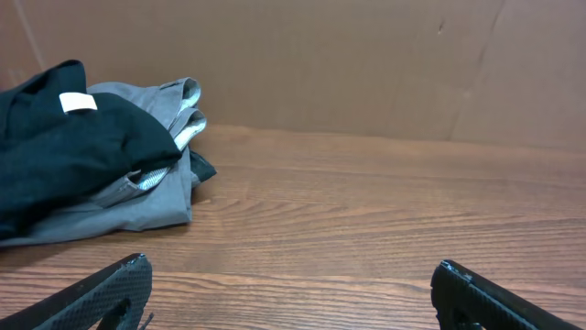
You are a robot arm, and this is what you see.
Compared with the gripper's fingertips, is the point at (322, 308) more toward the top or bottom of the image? bottom
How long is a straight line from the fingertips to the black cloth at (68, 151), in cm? 29.1 cm
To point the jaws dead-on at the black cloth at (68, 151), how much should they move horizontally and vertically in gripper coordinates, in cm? 21.7 cm to the left, then 4.0 cm down
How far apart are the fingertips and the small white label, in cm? 38.5 cm
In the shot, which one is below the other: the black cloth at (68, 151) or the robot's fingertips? the robot's fingertips
